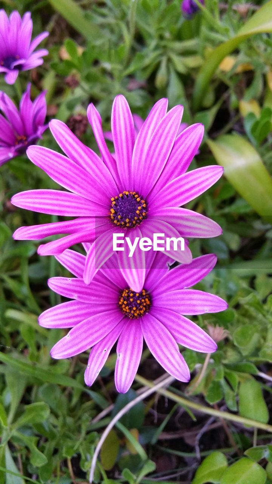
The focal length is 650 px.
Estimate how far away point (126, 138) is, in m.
0.194
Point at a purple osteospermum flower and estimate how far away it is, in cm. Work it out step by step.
Pixel: (122, 188)
Edge pixels: (16, 231), (220, 167)
Size in pixels = √((220 − 16)² + (231 − 167)²) = 214 px
Real size ≈ 6.3 cm
Distance from the camera = focal length × real size ÷ size in pixels = 650 × 6.3 ÷ 214 = 19.1 cm
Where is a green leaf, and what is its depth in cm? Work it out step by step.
Pixel: (252, 401)
Edge pixels: (245, 380), (260, 421)
Size in pixels = √((260 − 245)² + (421 − 380)²) = 44 px
Real size ≈ 1.5 cm
Distance from the camera = focal length × real size ÷ size in pixels = 650 × 1.5 ÷ 44 = 22.2 cm
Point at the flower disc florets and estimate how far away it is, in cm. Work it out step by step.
Pixel: (127, 209)
Edge pixels: (110, 214), (146, 204)
Size in pixels = √((146 − 110)² + (214 − 204)²) = 37 px
Real size ≈ 1.1 cm
Distance from the camera = focal length × real size ÷ size in pixels = 650 × 1.1 ÷ 37 = 19.3 cm
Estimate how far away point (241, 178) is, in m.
0.251
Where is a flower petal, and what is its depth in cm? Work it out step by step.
Pixel: (58, 203)
Edge pixels: (11, 198), (107, 210)
Size in pixels = √((107 − 11)² + (210 − 198)²) = 97 px
Real size ≈ 2.8 cm
Distance from the camera = focal length × real size ÷ size in pixels = 650 × 2.8 ÷ 97 = 18.8 cm
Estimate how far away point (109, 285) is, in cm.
20.6
